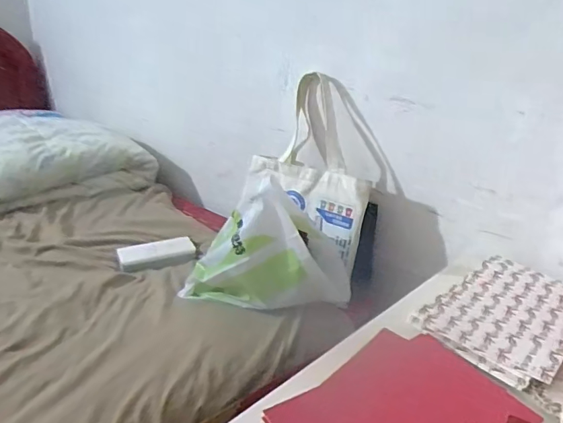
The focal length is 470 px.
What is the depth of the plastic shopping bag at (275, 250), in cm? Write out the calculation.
Edge pixels: (178, 292), (350, 292)
True size ≈ 33.7 cm
Size in the image = 350 - 178 = 172 px
Depth = focal length * true size / size in the image = 470 * 33.7 / 172 = 92.1 cm
